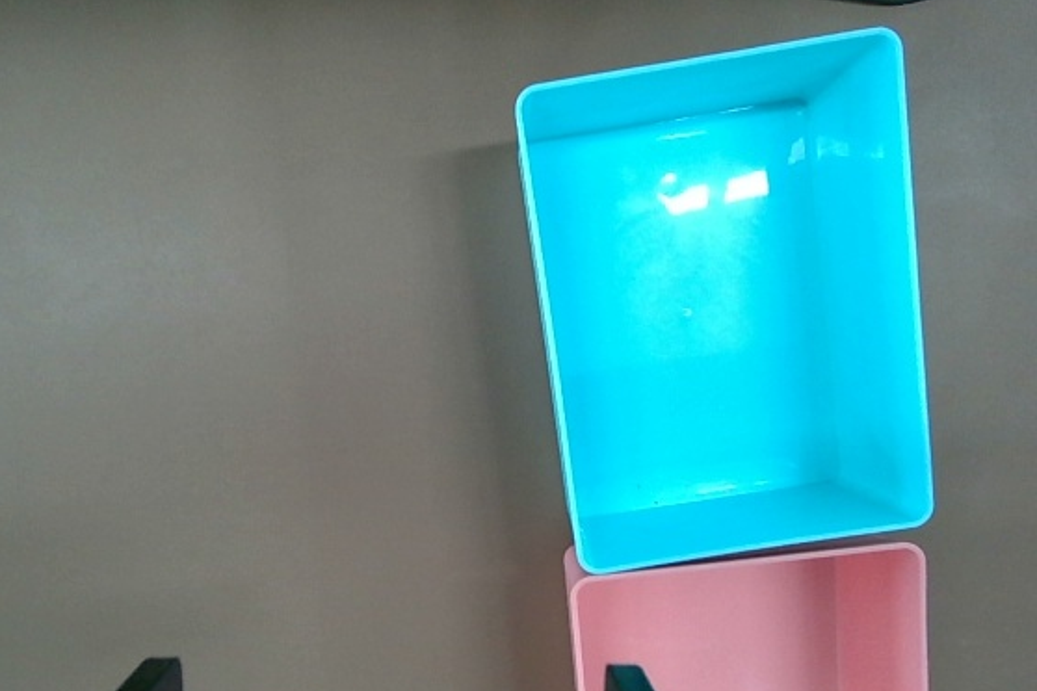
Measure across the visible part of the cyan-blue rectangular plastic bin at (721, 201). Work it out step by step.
True span ≈ 32.3 cm
Edges: (704, 58), (772, 547)
Span in pixels = √((772 − 704)² + (547 − 58)²) = 494 px
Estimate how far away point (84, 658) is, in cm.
60.5
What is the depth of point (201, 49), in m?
0.546
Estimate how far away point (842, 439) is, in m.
0.562
